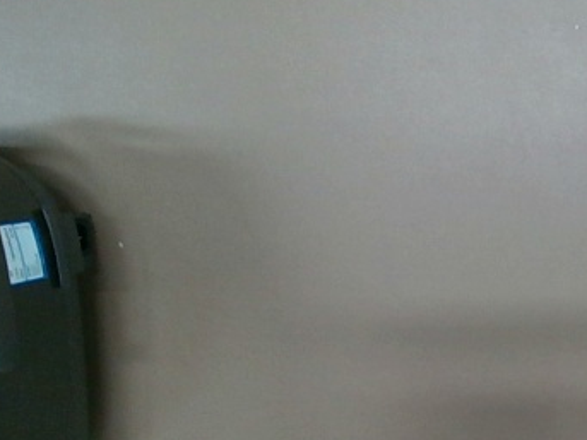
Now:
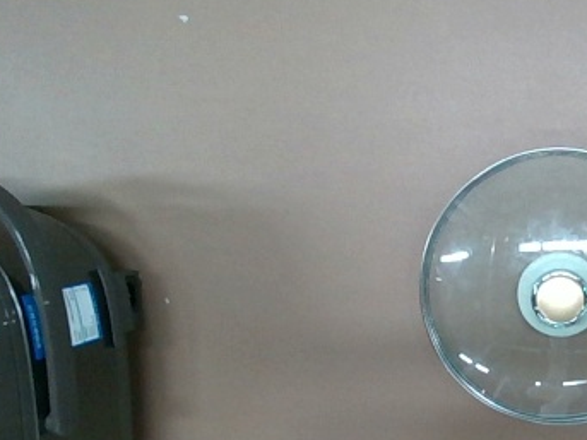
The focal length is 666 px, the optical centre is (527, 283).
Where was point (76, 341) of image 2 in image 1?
[16, 279]
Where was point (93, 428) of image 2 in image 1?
[39, 369]
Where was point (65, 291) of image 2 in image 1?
[4, 228]
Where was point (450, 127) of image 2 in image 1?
[405, 68]
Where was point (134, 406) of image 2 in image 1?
[90, 351]
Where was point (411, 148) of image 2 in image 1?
[365, 89]
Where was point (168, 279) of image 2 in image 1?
[121, 223]
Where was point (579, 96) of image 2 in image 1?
[536, 36]
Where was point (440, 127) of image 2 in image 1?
[394, 68]
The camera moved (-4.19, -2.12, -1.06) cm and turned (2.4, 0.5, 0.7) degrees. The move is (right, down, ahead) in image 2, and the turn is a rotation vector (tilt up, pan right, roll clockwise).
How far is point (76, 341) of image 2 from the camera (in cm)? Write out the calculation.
Same point in image 1: (16, 279)
Lens distortion: too large to triangulate
Depth ~ 48.2 cm
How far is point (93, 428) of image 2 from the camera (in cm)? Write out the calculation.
Same point in image 1: (39, 369)
Lens distortion: too large to triangulate
Depth ~ 50.9 cm
